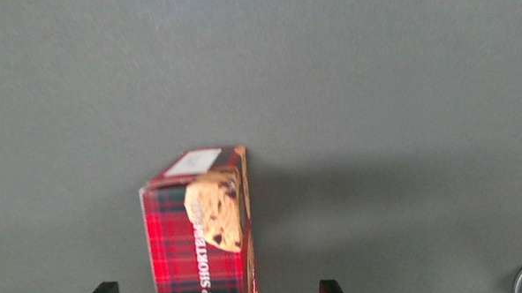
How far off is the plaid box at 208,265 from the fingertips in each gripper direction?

0.2cm to the left, then 1.5cm up, then 1.5cm back.

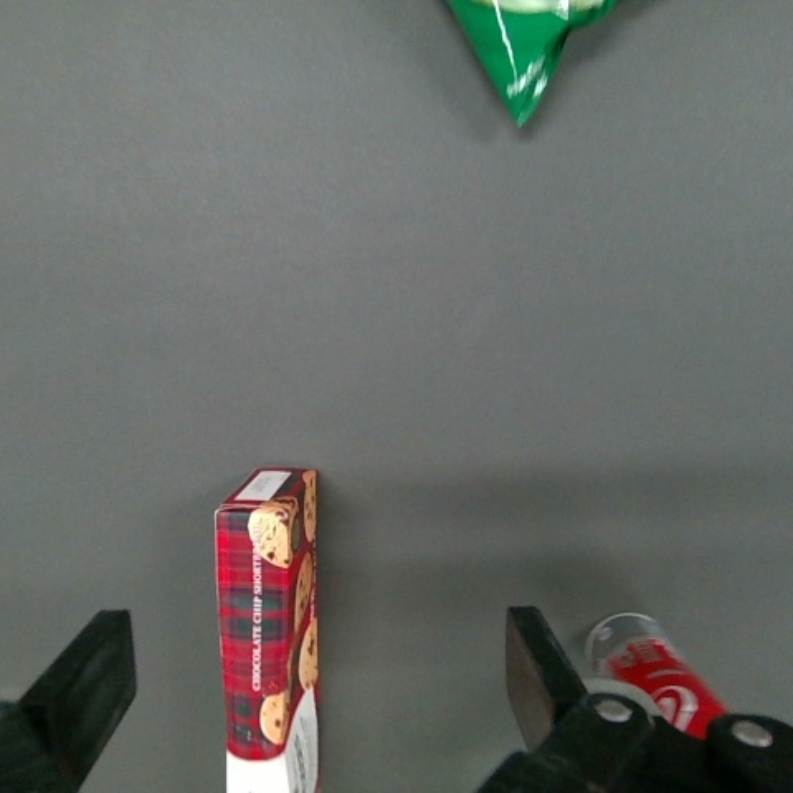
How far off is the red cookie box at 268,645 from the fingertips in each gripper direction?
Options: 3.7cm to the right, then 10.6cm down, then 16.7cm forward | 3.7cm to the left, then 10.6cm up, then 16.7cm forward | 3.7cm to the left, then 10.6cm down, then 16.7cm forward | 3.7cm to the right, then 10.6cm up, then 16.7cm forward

3.7cm to the left, then 10.6cm down, then 16.7cm forward

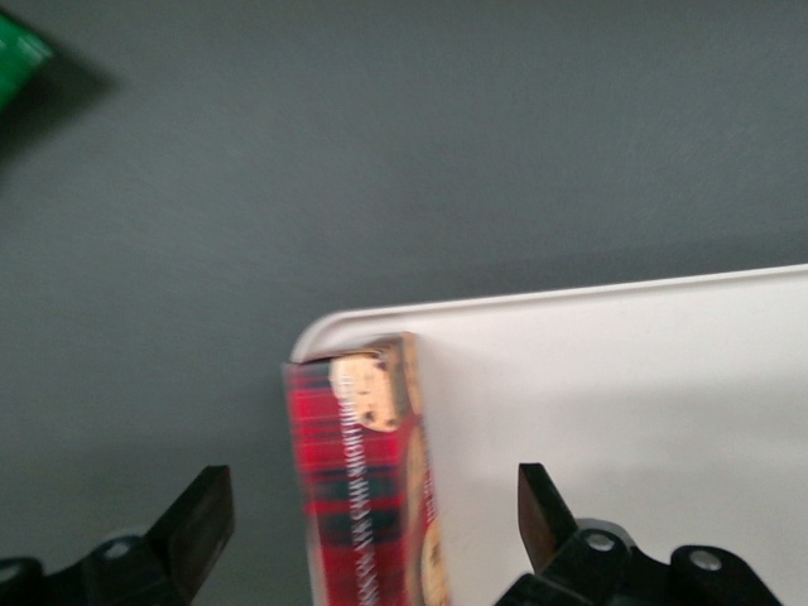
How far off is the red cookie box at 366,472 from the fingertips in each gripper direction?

0.3cm to the left, then 1.2cm down, then 1.8cm forward.

